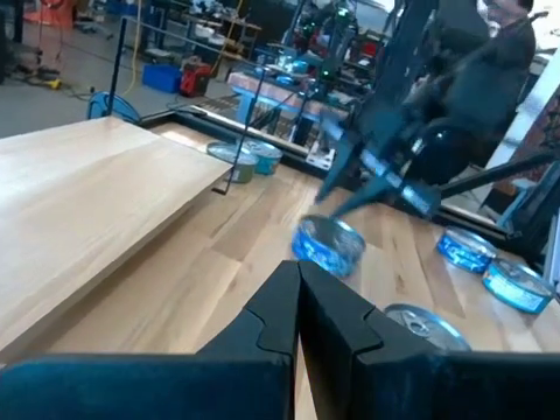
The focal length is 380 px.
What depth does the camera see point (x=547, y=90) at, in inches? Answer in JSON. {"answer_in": 147}
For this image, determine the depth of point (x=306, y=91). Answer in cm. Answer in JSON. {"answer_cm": 180}
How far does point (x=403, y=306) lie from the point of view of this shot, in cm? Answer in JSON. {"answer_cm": 37}
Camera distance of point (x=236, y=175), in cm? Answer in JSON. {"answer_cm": 58}
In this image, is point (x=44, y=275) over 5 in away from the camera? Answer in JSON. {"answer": true}
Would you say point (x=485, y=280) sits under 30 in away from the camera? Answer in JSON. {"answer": true}
